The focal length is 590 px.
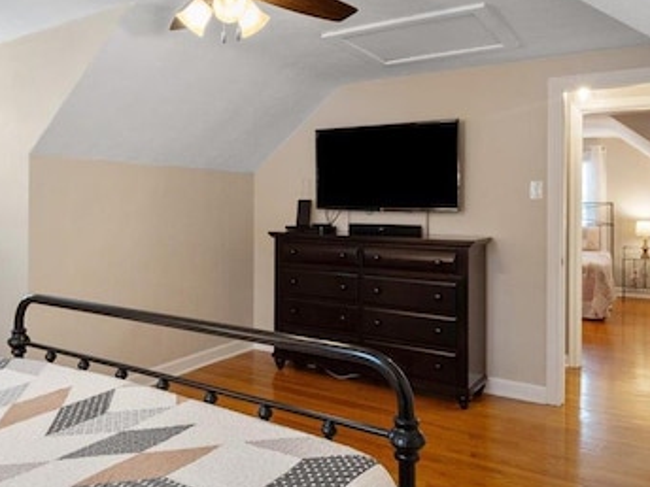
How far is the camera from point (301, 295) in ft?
14.5

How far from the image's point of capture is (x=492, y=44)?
3.73 meters

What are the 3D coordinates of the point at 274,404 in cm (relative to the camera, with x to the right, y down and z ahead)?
(-15, 46, 173)

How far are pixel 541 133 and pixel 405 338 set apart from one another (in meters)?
1.61

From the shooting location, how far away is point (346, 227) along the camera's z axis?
4.77 metres

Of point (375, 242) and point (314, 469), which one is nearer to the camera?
point (314, 469)

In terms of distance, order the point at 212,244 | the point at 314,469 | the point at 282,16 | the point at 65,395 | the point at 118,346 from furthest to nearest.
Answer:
the point at 212,244 > the point at 118,346 > the point at 282,16 > the point at 65,395 > the point at 314,469

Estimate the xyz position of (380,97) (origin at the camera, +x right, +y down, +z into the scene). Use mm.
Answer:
(399, -1111, 4558)

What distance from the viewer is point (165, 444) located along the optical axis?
1385 mm

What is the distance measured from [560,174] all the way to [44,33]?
130 inches

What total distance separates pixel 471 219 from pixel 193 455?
3.36 meters

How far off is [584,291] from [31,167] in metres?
5.92

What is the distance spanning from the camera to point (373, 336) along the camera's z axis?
4.15m

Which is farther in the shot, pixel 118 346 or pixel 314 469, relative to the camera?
pixel 118 346

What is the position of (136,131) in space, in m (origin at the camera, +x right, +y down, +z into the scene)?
(-1.22, -0.73, 3.69)

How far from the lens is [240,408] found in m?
3.62

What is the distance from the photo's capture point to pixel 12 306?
10.8 ft

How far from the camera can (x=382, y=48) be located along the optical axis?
12.4ft

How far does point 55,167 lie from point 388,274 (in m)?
2.25

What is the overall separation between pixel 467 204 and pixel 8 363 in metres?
3.26

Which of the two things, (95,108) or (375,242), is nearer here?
(95,108)

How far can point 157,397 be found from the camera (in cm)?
170

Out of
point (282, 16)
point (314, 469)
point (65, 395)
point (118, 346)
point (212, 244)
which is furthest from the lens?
point (212, 244)
